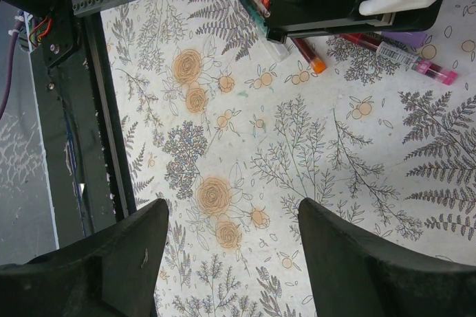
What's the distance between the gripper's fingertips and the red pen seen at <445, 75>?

I'd put it at 188 mm.

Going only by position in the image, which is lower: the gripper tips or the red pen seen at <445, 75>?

The gripper tips are lower in the image.

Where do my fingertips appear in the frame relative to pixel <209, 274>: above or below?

The fingertips appear above pixel <209, 274> in the frame.

